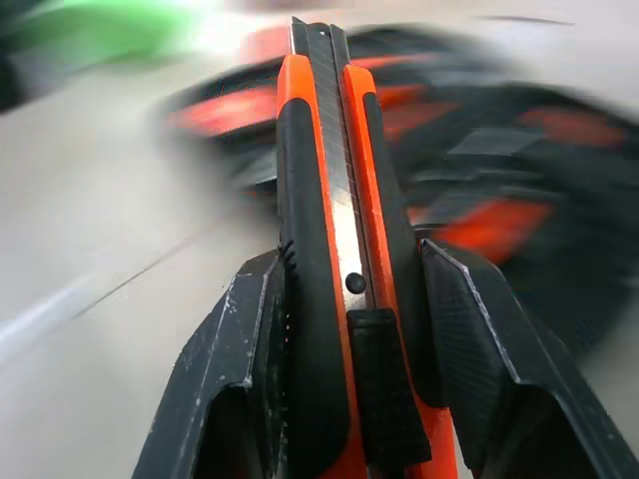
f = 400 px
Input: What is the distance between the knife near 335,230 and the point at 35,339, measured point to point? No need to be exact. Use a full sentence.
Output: The distance separating the knife near 335,230 and the point at 35,339 is roughly 17 cm.
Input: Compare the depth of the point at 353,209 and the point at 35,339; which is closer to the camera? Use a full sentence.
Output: Comparing the point at 353,209 with the point at 35,339, the nearer to the camera is the point at 353,209.
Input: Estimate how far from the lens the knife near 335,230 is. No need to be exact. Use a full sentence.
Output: Along the camera's viewing axis, the knife near 335,230 is 10 cm out.
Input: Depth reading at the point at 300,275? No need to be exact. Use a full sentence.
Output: In this image, the depth of the point at 300,275 is roughly 9 cm.
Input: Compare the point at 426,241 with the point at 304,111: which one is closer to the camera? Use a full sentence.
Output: Of the point at 426,241 and the point at 304,111, the camera is closer to the point at 426,241.
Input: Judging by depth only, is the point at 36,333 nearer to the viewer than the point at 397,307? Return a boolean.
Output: false
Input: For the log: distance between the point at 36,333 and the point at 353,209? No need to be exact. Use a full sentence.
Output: The point at 353,209 lies at a distance from the point at 36,333 of about 18 cm.
